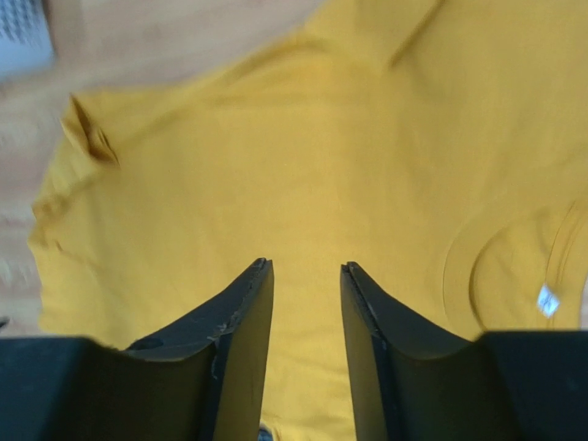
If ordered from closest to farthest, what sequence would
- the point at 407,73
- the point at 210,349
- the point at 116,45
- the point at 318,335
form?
the point at 210,349 < the point at 407,73 < the point at 318,335 < the point at 116,45

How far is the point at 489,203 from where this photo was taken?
0.975ft

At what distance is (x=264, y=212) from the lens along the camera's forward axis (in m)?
0.39

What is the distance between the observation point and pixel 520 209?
28.8cm

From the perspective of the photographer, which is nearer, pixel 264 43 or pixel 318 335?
pixel 264 43

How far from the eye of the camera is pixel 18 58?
45.9 cm

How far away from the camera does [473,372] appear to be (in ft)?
0.11

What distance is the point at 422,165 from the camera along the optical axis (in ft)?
1.03

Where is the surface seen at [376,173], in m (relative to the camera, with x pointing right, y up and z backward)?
(0.071, 0.040, -0.334)

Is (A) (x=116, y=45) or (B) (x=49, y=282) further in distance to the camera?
(B) (x=49, y=282)

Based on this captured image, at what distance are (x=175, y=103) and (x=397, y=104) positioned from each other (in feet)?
0.77

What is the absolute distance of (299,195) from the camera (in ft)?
1.22

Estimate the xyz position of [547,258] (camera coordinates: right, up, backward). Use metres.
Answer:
(0.189, -0.028, -0.285)

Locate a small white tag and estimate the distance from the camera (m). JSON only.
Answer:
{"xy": [547, 301], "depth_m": 0.290}

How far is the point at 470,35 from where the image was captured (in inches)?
11.12

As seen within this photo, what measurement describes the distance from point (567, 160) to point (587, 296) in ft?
0.33

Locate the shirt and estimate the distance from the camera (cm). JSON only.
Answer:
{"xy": [333, 138], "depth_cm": 34.5}

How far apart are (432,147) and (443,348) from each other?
0.877ft

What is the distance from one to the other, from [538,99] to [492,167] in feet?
0.18
